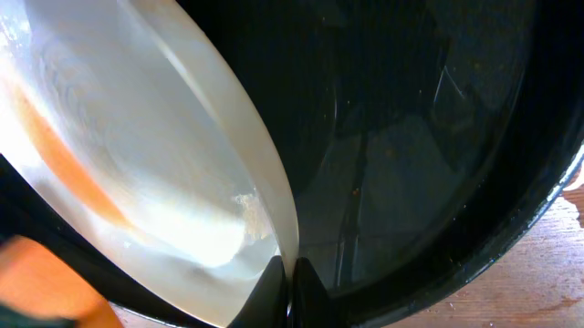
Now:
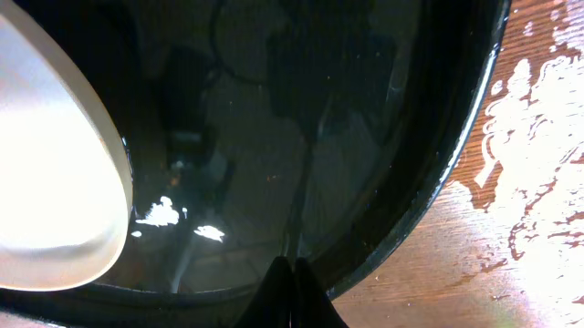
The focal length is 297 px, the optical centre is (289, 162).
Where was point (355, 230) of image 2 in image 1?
[439, 245]
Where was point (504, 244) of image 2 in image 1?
out of view
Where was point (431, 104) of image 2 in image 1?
[537, 116]
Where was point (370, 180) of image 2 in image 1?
[459, 194]
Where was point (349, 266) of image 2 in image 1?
[432, 282]
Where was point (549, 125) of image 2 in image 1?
out of view
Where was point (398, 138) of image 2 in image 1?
[493, 152]
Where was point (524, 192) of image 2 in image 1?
out of view
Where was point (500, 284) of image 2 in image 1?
out of view
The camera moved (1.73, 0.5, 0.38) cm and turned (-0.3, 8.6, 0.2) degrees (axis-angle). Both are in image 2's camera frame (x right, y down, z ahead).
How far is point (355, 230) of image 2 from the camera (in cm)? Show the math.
Same point in image 1: (439, 245)
Lens distortion: small
Corrected for the turn = (439, 245) rotated by (0.3, -8.6, -0.2) degrees = (387, 238)
Parallax in x = 387 − 355 = 32 px
Pixels from centre = 387 − 289 = 98 px
Depth = (focal length × move right − pixels from centre × move ahead) / parallax = (297 × 1.73 − 98 × 0.38) / 32 = (513.81 − 37.24) / 32 = 476.57 / 32 = 14.9 cm
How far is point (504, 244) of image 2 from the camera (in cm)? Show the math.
Same point in image 1: out of view, so can't triangulate
Depth by eye ≈ 15.3 cm
